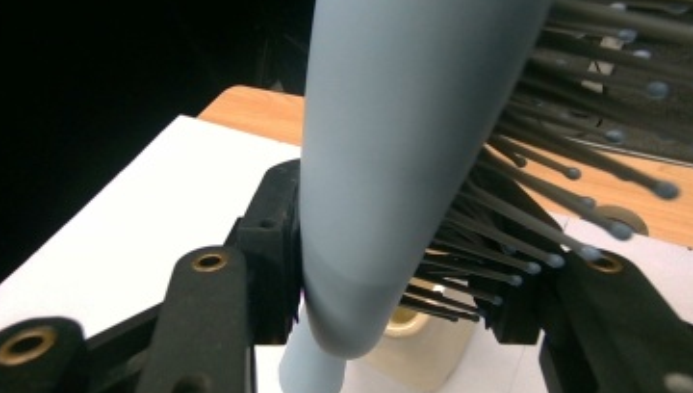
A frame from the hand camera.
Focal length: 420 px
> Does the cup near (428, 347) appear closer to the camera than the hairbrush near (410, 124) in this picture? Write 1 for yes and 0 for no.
0
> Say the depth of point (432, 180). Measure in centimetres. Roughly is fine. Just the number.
6
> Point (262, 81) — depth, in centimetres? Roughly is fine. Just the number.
157
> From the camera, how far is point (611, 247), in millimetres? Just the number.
312
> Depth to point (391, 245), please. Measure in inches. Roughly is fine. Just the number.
3
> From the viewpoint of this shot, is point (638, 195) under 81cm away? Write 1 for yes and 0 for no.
1
